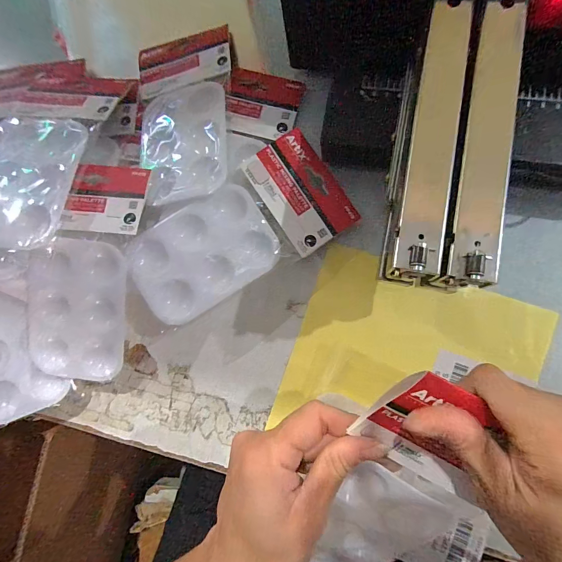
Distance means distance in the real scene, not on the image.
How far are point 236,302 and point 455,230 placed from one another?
19.8cm

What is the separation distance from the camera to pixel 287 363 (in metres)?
0.297

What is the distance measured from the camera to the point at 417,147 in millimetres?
189

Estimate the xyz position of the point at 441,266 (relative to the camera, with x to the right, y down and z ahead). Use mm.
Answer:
(88, -8, 176)

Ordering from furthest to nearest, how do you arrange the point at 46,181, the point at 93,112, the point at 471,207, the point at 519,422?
the point at 93,112 > the point at 46,181 > the point at 471,207 > the point at 519,422

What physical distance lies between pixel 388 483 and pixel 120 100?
1.247 ft

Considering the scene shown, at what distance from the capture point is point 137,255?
27.4 centimetres

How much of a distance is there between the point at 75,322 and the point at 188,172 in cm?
16.6

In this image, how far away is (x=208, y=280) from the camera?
0.915ft

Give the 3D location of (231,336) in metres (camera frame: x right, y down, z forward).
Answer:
(-0.047, 0.053, 0.308)

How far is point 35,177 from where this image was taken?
0.266 meters

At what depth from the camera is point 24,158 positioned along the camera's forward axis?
27.4 centimetres

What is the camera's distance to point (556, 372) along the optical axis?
0.266 m

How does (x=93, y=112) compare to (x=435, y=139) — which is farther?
(x=93, y=112)

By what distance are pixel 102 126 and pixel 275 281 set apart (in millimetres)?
214

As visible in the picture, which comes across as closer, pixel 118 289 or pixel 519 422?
pixel 519 422

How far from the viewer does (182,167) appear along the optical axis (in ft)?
0.926

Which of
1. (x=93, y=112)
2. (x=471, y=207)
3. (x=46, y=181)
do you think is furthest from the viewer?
(x=93, y=112)

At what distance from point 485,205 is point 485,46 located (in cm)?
10.2

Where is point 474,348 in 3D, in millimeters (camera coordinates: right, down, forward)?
(168, 59, 277)

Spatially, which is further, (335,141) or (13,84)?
(13,84)

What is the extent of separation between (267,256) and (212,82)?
0.179 meters

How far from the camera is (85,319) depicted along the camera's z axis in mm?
281
